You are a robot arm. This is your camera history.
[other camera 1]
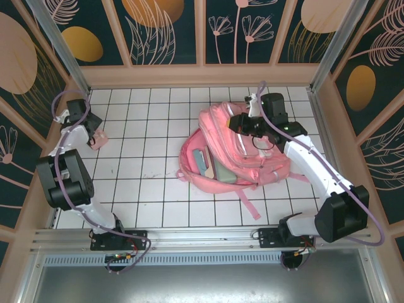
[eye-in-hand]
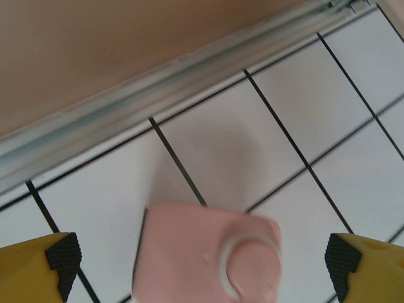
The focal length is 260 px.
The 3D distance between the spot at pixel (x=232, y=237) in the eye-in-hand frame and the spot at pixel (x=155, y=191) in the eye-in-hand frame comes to 8 cm.
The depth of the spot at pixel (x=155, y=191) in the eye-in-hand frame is 20 cm.
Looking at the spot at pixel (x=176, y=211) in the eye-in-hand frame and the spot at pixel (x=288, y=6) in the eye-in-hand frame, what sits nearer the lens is the spot at pixel (x=176, y=211) in the eye-in-hand frame.
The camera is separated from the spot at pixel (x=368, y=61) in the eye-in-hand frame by 28 cm.
